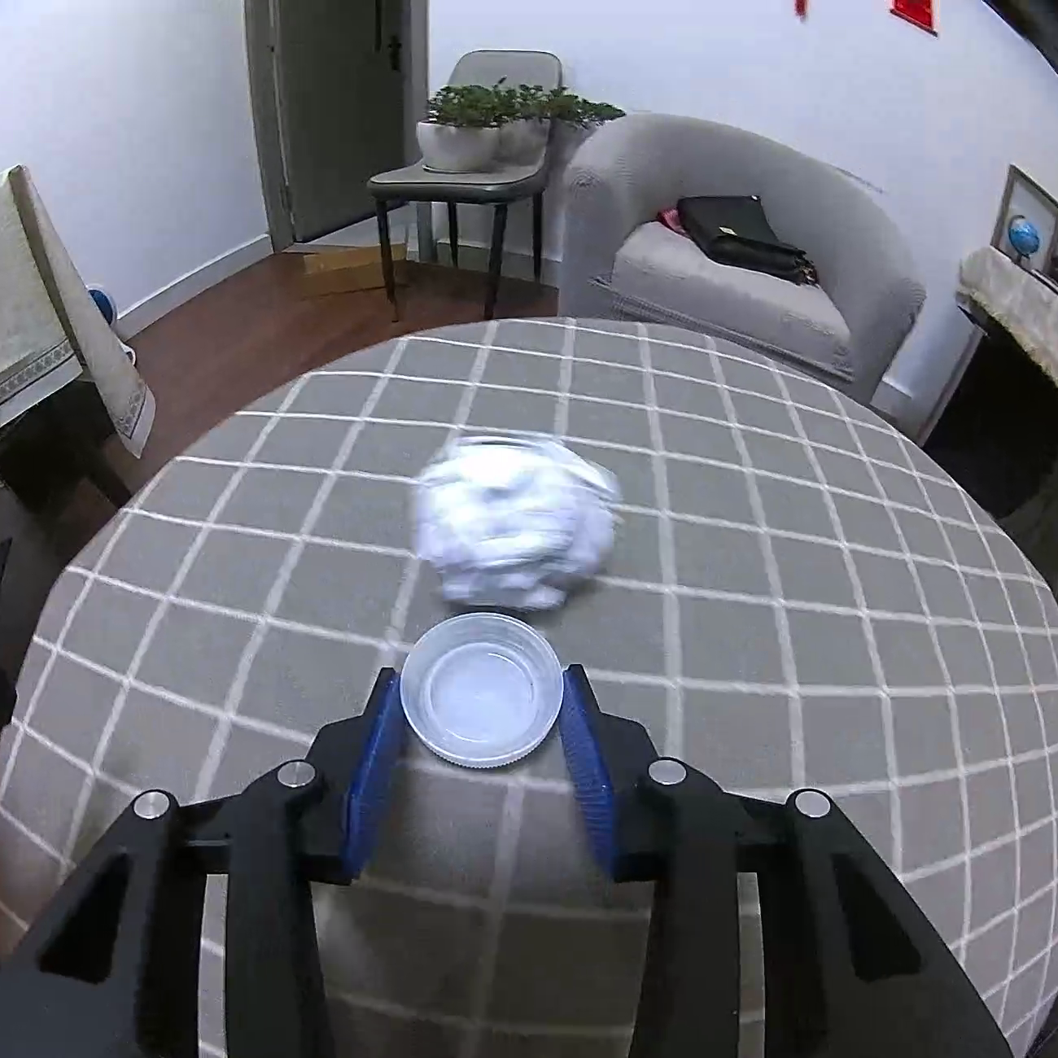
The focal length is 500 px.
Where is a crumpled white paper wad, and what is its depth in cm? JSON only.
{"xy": [518, 533], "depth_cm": 12.2}
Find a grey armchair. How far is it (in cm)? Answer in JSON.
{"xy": [726, 268], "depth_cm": 78.8}
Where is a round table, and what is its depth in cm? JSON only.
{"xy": [807, 570], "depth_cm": 15.5}
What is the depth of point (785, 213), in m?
0.850
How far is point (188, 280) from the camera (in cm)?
157.1
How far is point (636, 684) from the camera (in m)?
0.131
